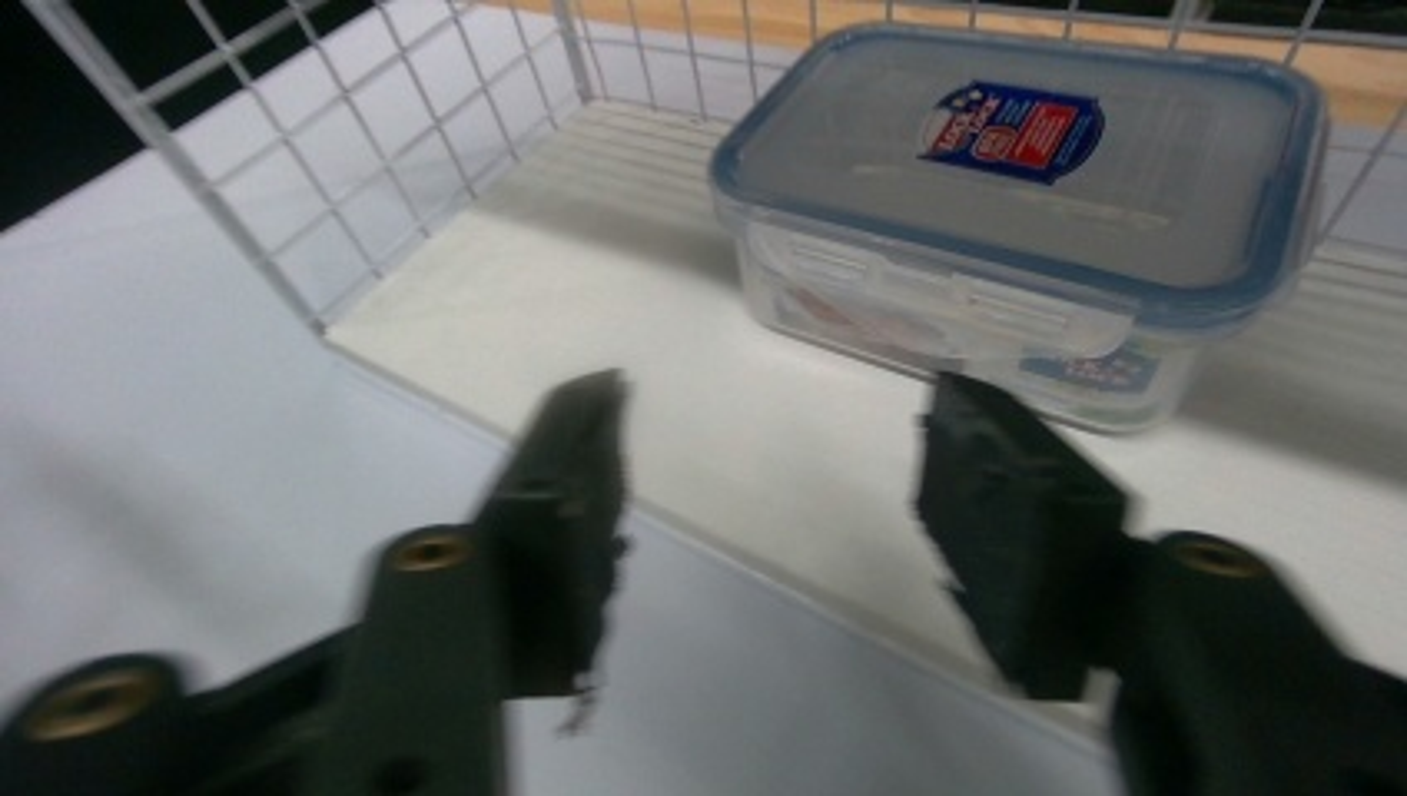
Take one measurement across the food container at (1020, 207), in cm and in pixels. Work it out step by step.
Actual size ≈ 12.0 cm
Edges: (716, 201), (1307, 257)
Size in the image = √((1307 - 716)² + (257 - 201)²) = 594 px
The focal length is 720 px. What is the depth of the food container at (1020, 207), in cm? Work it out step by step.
Depth = focal length × actual size / size in the image = 720 × 12.0 / 594 = 14.5 cm
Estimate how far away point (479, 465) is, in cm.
21.6
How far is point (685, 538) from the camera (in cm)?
19.0
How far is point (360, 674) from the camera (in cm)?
5.4
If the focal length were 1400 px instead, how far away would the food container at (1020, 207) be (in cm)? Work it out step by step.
Depth = focal length × actual size / size in the image = 1400 × 12.0 / 594 = 28.3 cm
